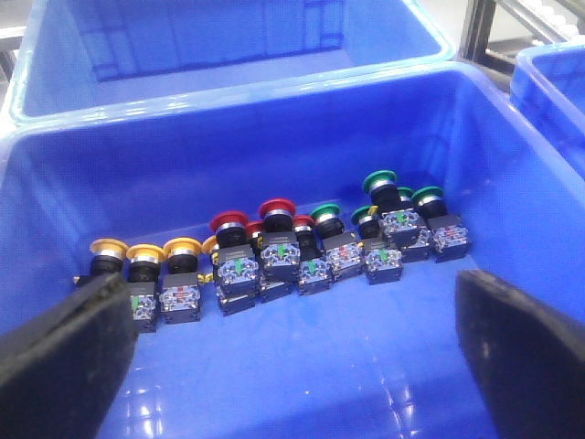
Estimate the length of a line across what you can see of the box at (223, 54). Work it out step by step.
Real span: about 43.2 cm
Edge pixels: (18, 62), (451, 46)
Apparent span = sqrt((451 - 18)^2 + (62 - 46)^2) = 433 px
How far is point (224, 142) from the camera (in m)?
0.419
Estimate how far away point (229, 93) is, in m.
0.402
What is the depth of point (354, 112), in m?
0.432
